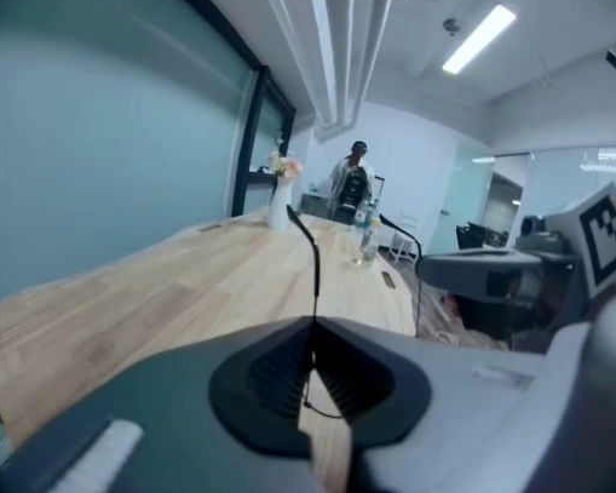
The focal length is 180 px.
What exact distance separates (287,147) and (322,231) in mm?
1640

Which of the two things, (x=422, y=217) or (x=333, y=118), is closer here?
(x=333, y=118)

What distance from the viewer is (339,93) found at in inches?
65.06

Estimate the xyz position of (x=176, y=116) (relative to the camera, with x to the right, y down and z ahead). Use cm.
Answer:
(-65.2, -61.6, 64.8)

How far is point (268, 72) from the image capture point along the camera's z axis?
1.03m

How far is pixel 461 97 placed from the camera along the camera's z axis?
2168 millimetres

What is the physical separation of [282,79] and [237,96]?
1.622 feet

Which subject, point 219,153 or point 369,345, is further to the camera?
point 219,153

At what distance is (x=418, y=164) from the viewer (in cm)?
274.4

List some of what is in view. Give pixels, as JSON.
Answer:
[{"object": "glasses", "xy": [316, 268]}]

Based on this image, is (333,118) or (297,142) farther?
(333,118)

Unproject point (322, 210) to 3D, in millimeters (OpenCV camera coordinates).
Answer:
(225, -562, 2773)

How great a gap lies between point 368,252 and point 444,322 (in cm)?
175.9

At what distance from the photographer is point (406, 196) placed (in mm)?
2951

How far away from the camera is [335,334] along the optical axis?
0.09m

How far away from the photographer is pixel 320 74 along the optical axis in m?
1.30

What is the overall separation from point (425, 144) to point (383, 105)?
103.1 centimetres

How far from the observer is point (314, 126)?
198.2 centimetres
